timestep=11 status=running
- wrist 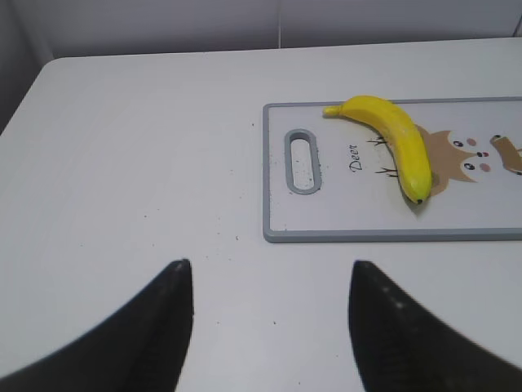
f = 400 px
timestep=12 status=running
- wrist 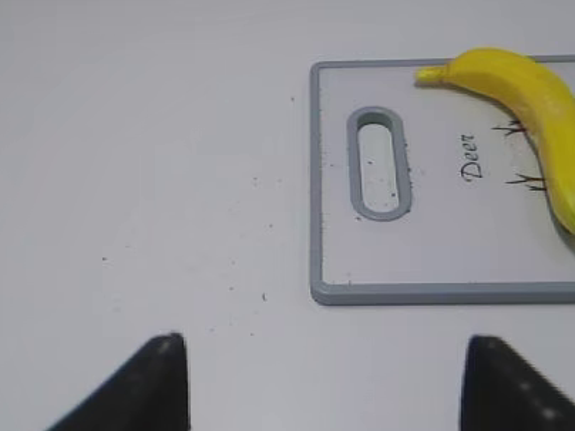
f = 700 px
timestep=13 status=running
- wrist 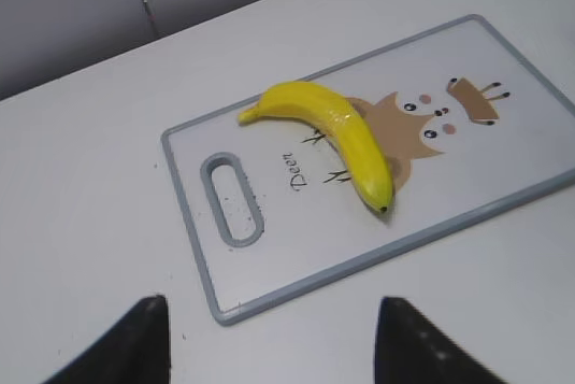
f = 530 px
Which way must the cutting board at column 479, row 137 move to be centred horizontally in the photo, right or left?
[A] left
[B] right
[A] left
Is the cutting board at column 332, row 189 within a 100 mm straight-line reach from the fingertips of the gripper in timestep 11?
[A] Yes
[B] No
[B] No
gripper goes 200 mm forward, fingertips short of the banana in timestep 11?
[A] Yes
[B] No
[A] Yes
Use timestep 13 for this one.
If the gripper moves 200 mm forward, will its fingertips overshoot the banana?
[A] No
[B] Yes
[A] No
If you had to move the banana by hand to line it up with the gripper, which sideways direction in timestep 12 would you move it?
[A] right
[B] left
[B] left
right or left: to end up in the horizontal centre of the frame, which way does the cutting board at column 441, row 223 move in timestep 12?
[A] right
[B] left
[B] left
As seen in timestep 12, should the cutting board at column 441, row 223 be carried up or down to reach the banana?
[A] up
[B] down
[A] up
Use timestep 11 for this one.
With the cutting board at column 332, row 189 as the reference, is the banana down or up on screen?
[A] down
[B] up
[B] up
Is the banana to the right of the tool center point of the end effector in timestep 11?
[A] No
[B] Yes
[B] Yes
